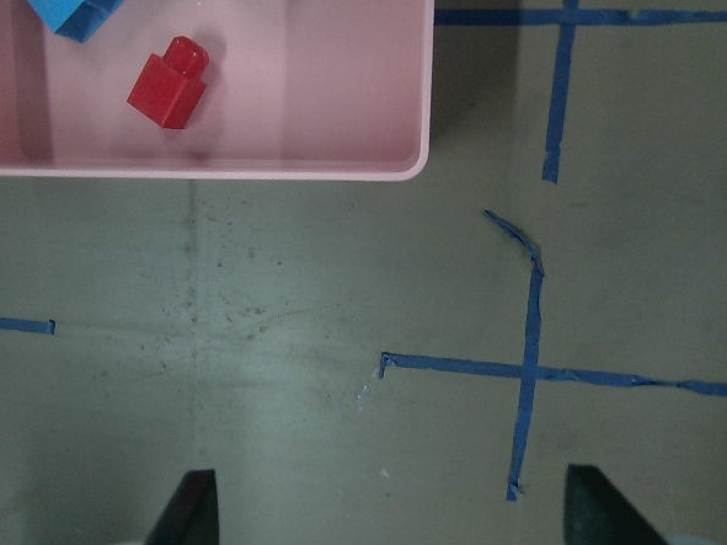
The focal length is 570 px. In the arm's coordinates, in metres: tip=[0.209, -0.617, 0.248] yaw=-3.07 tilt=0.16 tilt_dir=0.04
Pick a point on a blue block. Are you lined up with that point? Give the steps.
Blue block: pixel (74, 6)
Spot straight below the gripper: (420, 316)
Gap right in the picture ≈ -0.220 m
Gap up in the picture ≈ 0.213 m
Picture right, in the arm's axes = (cos(yaw), sin(yaw)) = (cos(-3.07), sin(-3.07)) = (-0.997, -0.072)
Picture up, in the arm's axes = (-sin(yaw), cos(yaw)) = (0.072, -0.997)
Move = gap right × picture right + gap up × picture up = -0.220 × (-0.997, -0.072) + 0.213 × (0.072, -0.997) = (0.235, -0.197) m
Target = tip + move = (0.209, -0.617) + (0.235, -0.197) = (0.444, -0.814) m
Distance to move = √(0.235² + (-0.197)²) = 0.307 m
Lined up (within 0.02 m)? 0.307 ≥ 0.02, so no
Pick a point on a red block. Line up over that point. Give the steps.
Red block: pixel (166, 92)
Spot straight below the gripper: (420, 316)
Gap right in the picture ≈ -0.164 m
Gap up in the picture ≈ 0.157 m
Picture right, in the arm's axes = (cos(yaw), sin(yaw)) = (cos(-3.07), sin(-3.07)) = (-0.997, -0.072)
Picture up, in the arm's axes = (-sin(yaw), cos(yaw)) = (0.072, -0.997)
Move = gap right × picture right + gap up × picture up = -0.164 × (-0.997, -0.072) + 0.157 × (0.072, -0.997) = (0.175, -0.145) m
Target = tip + move = (0.209, -0.617) + (0.175, -0.145) = (0.384, -0.762) m
Distance to move = √(0.175² + (-0.145)²) = 0.227 m
Already lined up (within 0.02 m)? 0.227 ≥ 0.02, so no
